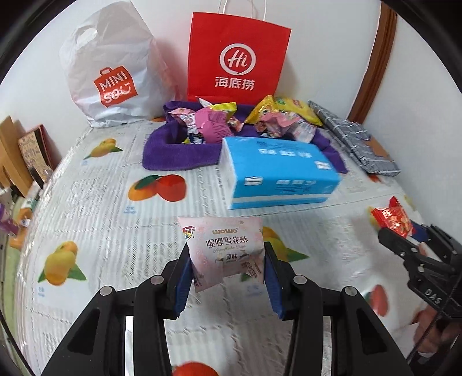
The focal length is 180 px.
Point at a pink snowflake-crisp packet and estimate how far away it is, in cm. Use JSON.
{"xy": [225, 247], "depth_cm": 9.9}
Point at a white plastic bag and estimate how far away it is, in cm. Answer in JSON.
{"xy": [119, 81], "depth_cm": 26.4}
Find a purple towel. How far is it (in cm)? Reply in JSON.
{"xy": [164, 151], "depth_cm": 23.7}
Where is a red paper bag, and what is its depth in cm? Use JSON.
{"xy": [236, 55], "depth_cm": 30.5}
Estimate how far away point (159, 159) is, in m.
0.242
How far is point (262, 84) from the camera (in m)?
0.367
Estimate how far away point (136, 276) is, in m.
0.145
